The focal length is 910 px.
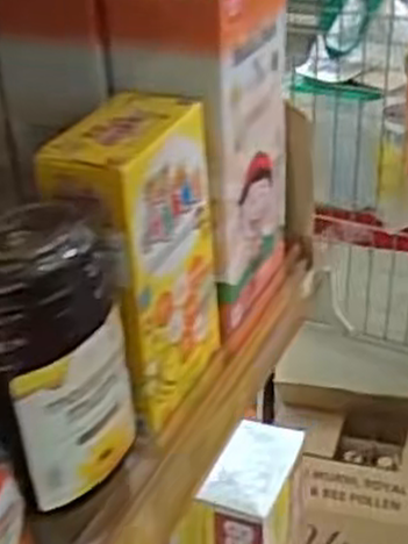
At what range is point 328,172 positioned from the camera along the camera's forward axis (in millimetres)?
1607

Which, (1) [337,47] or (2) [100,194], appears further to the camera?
(1) [337,47]

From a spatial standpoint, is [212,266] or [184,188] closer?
[184,188]

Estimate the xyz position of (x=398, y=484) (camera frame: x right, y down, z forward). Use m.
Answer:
(0.368, 0.402, 1.679)

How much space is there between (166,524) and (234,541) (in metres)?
0.176

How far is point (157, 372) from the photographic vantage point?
36.1 centimetres

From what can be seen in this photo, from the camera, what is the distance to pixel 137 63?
1.175ft

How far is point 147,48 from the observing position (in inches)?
14.00

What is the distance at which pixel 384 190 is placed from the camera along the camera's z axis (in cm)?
155.5

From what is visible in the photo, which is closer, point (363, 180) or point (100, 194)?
point (100, 194)

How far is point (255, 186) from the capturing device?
41.3cm

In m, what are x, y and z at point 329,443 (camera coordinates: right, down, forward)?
(0.273, 0.372, 1.936)

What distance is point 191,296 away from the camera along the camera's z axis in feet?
1.244

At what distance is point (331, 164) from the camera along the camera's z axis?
1602mm

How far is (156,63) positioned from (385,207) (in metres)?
1.213

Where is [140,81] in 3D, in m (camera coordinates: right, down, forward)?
(-0.025, -0.074, 0.364)

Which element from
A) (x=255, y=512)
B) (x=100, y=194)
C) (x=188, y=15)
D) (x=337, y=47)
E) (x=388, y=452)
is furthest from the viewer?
(x=388, y=452)

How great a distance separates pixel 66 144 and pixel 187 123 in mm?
49

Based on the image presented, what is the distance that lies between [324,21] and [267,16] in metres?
1.181

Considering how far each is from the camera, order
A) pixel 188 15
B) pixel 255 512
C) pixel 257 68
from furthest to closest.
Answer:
pixel 255 512 → pixel 257 68 → pixel 188 15

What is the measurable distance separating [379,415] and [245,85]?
1.634 metres

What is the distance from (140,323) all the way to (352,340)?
1414 mm

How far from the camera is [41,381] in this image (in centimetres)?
28.8
